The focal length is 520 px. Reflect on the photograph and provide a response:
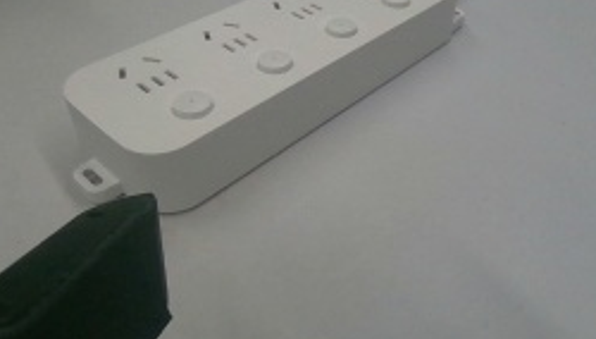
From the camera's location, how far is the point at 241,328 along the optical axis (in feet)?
0.553

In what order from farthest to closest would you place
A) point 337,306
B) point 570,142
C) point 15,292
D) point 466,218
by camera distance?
point 570,142
point 466,218
point 337,306
point 15,292

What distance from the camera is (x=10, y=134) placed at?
23.5 centimetres

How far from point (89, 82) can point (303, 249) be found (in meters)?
0.107

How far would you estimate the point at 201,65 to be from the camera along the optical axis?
0.722ft

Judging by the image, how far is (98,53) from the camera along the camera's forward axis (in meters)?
0.282

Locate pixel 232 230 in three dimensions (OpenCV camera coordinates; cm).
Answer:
(-2.4, 2.3, 19.7)

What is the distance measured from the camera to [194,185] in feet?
0.648

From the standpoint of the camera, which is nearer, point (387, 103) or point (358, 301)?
point (358, 301)

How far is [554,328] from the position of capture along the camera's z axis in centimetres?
16.7

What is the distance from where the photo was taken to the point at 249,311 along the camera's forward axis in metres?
0.173

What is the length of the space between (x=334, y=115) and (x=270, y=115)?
0.145ft

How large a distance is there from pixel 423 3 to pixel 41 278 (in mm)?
238

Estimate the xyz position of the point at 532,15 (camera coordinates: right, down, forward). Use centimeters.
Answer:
(15.0, -9.8, 32.0)

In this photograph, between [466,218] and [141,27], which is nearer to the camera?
[466,218]

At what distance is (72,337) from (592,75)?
0.954 ft

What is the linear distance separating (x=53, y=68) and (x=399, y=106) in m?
0.174

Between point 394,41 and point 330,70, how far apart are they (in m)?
0.047

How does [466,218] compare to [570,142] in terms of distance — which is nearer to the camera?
[466,218]

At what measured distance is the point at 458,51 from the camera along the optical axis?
28.9cm

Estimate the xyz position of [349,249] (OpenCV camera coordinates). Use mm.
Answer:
(19, 30, 191)

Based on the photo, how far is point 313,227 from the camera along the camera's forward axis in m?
0.198

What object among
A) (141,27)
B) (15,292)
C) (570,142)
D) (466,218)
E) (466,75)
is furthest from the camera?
(141,27)
